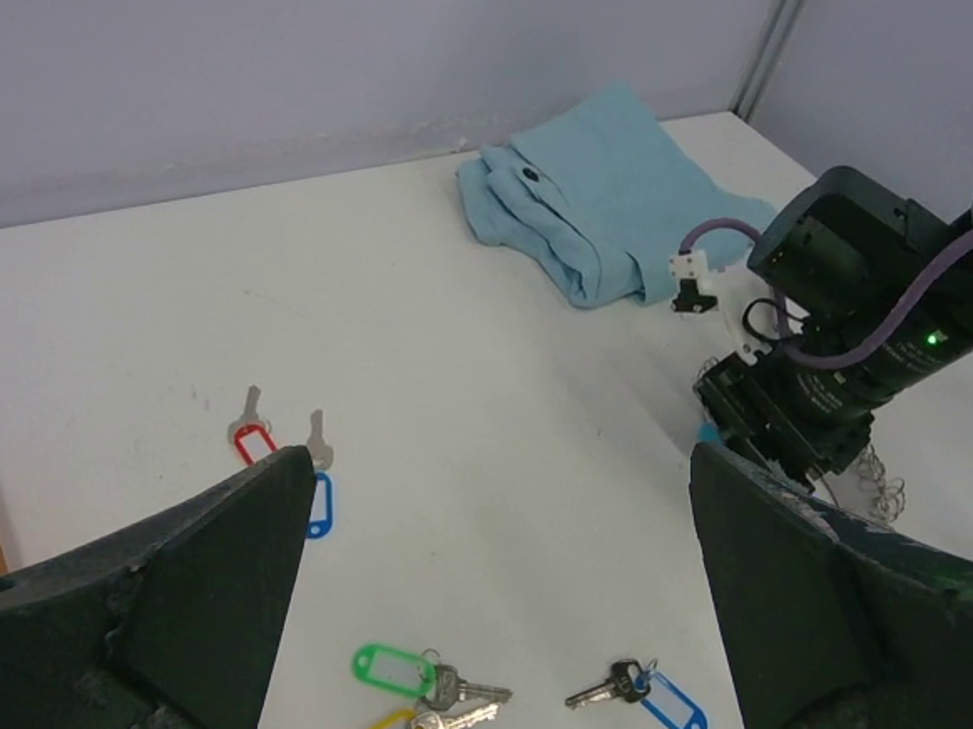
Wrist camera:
If the gripper and the blue tag at column 682, row 716 were listed in the camera's left-to-right order, would the blue tag at column 682, row 716 come first?
1: no
2: yes
1: no
Should a stitched panorama frame go on the right or left edge to reveal more space on the side of the gripper opposite the blue tag at column 682, row 716?
1: left
2: right
1: left
